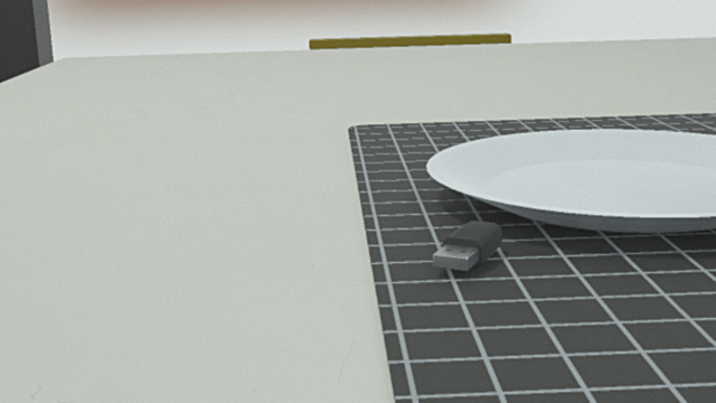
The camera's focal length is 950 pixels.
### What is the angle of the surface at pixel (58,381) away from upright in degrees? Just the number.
90

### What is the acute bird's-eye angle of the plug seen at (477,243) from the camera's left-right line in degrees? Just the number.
64

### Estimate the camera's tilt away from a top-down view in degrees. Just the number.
76

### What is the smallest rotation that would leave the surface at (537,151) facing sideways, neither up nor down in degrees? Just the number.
64

